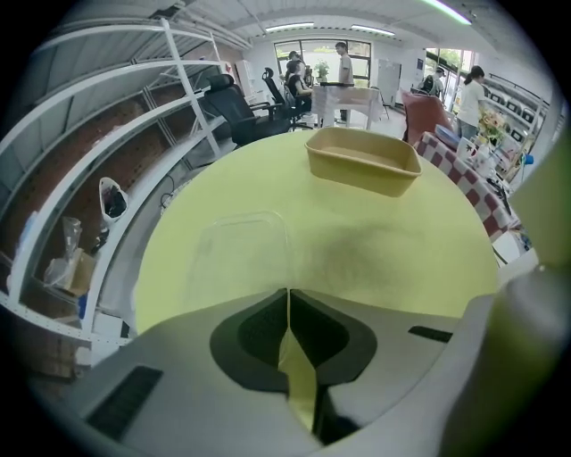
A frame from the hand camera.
Locate the round yellow-green tabletop and estimate the distance from the camera (cm).
(x=383, y=253), 12.8 centimeters
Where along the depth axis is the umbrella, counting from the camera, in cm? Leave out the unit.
not found
Do you see a tan rectangular container anywhere?
yes
